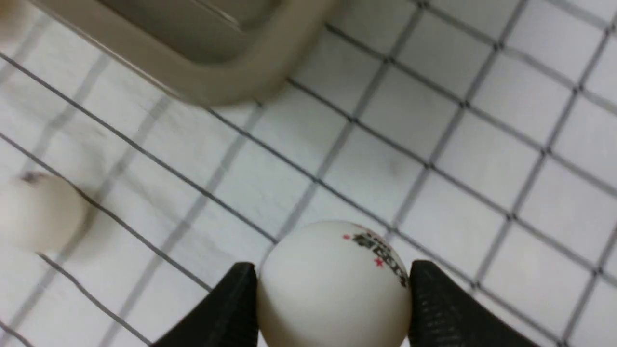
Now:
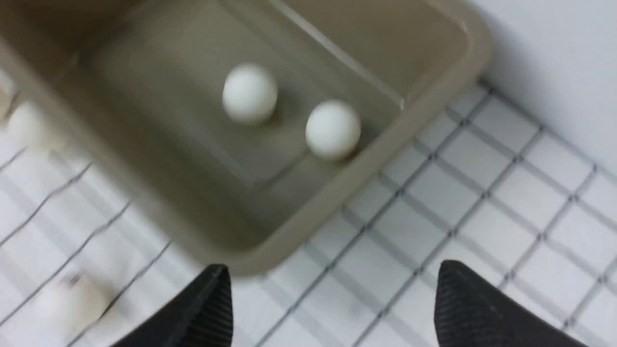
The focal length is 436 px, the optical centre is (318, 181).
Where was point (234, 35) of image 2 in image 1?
out of view
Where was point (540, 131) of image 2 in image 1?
out of view
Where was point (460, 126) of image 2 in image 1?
out of view
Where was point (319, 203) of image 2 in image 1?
out of view
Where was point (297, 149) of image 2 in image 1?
out of view
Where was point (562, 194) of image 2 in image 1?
out of view
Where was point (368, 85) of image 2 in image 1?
out of view
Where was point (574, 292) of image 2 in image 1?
out of view
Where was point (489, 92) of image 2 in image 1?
out of view
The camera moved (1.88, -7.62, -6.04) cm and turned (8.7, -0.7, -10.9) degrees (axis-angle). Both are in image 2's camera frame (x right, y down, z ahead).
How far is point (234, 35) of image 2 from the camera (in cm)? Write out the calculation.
In image 1: out of view, so can't triangulate
Estimated depth ≈ 38.4 cm
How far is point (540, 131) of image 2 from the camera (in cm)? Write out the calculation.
In image 1: out of view, so can't triangulate
Estimated depth ≈ 37.4 cm
